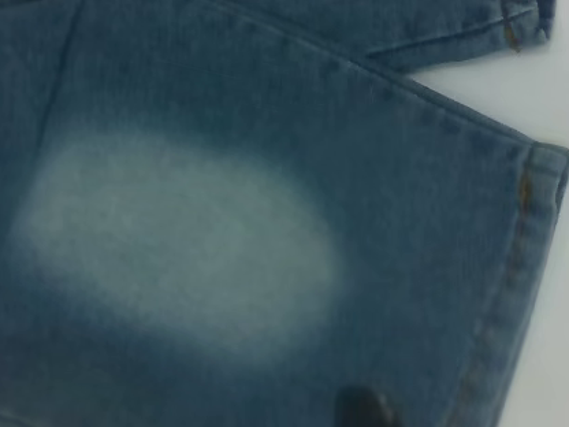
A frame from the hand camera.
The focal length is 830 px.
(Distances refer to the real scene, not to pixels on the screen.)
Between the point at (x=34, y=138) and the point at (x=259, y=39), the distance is 5 inches.
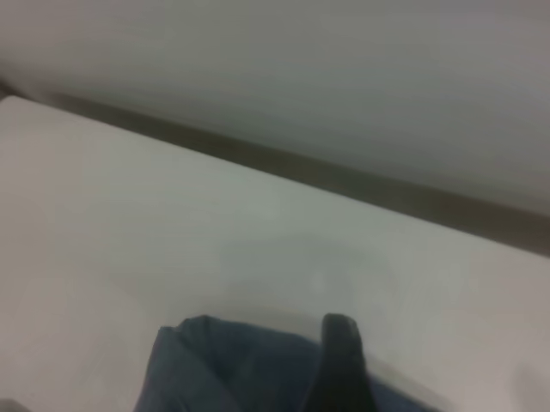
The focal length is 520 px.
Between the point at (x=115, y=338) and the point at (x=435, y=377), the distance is 13 inches.
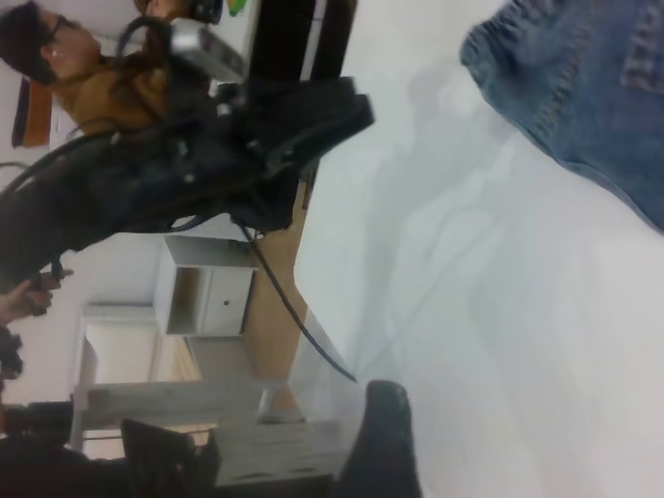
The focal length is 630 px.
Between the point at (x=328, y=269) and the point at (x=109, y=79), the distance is 49 inches.
